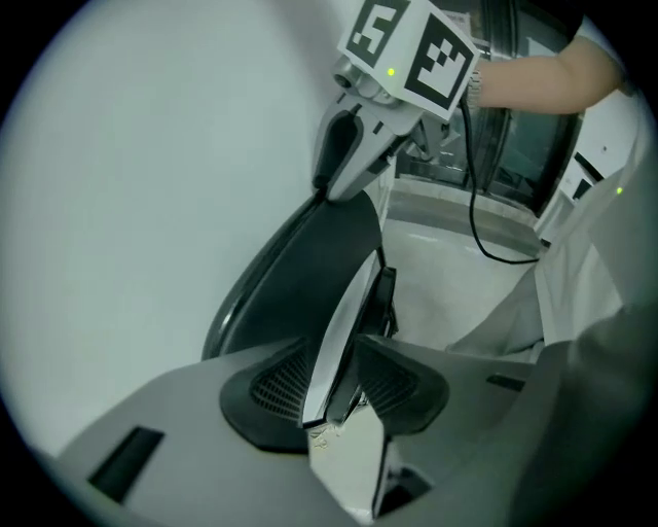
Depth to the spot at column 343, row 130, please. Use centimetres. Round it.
14 cm

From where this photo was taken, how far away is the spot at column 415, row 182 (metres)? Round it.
1.40 m

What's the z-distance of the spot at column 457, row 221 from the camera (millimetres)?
1236 mm

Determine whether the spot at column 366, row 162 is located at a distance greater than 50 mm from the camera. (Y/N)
Y

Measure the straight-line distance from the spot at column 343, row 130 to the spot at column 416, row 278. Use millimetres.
1209 mm

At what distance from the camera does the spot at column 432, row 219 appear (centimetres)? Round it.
135 cm

